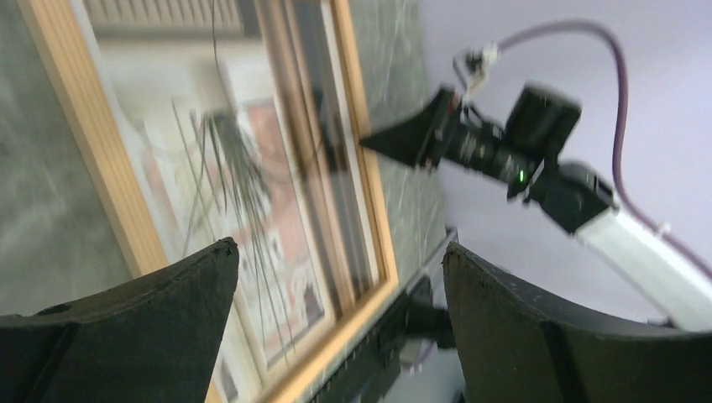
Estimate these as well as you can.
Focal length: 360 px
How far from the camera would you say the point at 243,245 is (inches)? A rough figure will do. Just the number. 14
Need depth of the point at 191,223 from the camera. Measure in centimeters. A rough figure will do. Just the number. 31
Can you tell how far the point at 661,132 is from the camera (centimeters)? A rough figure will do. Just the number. 58
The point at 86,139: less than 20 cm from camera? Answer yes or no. no
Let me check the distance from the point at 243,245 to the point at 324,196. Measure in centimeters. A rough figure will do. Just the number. 14
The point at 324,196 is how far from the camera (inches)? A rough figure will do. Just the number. 18
